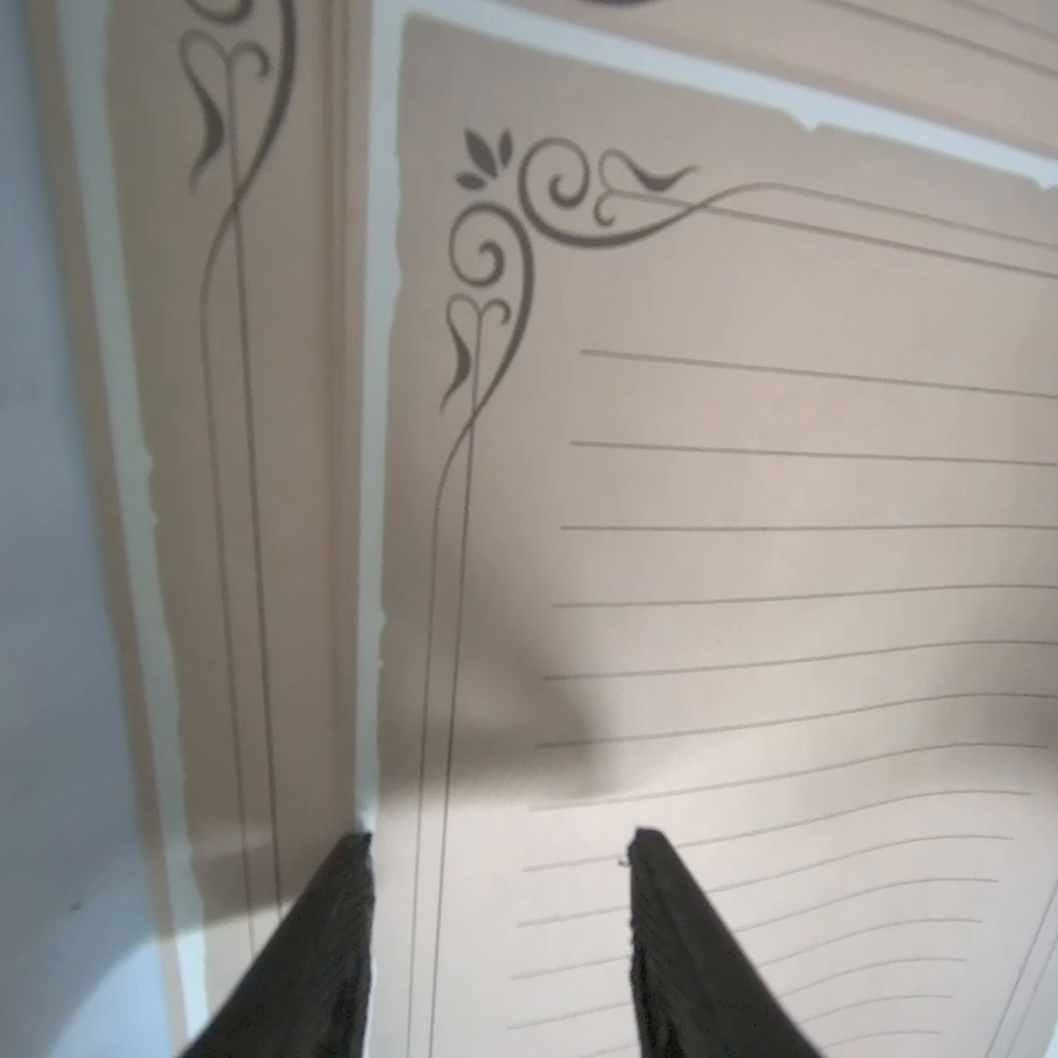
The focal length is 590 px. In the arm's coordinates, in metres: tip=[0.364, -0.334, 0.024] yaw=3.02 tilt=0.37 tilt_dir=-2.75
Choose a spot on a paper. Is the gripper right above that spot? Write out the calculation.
Paper: pixel (854, 435)
Spot straight below the gripper: (487, 823)
Gap right in the picture ≈ 0.062 m
Gap up in the picture ≈ 0.061 m
Picture right, in the arm's axes = (cos(yaw), sin(yaw)) = (cos(3.02), sin(3.02)) = (-0.993, 0.121)
Picture up, in the arm's axes = (-sin(yaw), cos(yaw)) = (-0.121, -0.993)
Move = gap right * picture right + gap up * picture up = 0.062 * (-0.993, 0.121) + 0.061 * (-0.121, -0.993) = (-0.069, -0.053) m
New position = tip + move = (0.364, -0.334) + (-0.069, -0.053) = (0.295, -0.387) m
Distance to move = sqrt((-0.069)^2 + (-0.053)^2) = 0.087 m
Lined up (within 0.02 m)? 0.087 >= 0.02, so no
